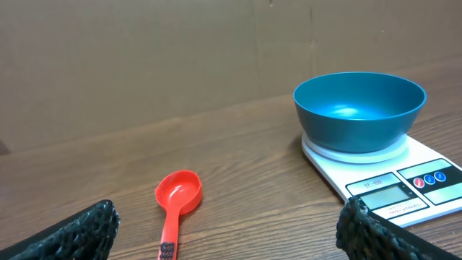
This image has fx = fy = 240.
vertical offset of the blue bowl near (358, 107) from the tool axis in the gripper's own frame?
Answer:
The gripper's vertical error to the blue bowl near (358, 107), expressed in its own frame, is 6.8 cm down.
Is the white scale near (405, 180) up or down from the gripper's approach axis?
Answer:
In the tool frame, pointing straight at the white scale near (405, 180) requires the gripper to move down.
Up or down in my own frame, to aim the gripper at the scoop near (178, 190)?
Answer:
In the tool frame, the vertical direction toward the scoop near (178, 190) is down.
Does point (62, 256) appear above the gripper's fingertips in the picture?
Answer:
No.
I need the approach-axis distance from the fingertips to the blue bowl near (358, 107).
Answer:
To be level with the blue bowl near (358, 107), the gripper must still advance 30.7 cm.
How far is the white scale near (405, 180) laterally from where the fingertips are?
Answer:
The TCP must translate sideways to align with the white scale near (405, 180), by 21.3 cm right.
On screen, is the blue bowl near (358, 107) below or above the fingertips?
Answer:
The blue bowl near (358, 107) appears above the fingertips in the shot.
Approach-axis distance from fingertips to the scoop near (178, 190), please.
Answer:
In the gripper's forward direction, the gap from the tips to the scoop near (178, 190) measures 19.8 cm.
